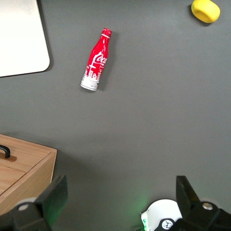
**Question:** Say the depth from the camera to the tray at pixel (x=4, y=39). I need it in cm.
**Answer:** 61.3

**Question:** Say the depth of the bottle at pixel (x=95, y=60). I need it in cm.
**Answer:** 55.8

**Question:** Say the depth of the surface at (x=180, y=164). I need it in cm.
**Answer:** 65.0

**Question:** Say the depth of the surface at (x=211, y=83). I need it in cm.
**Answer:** 57.8

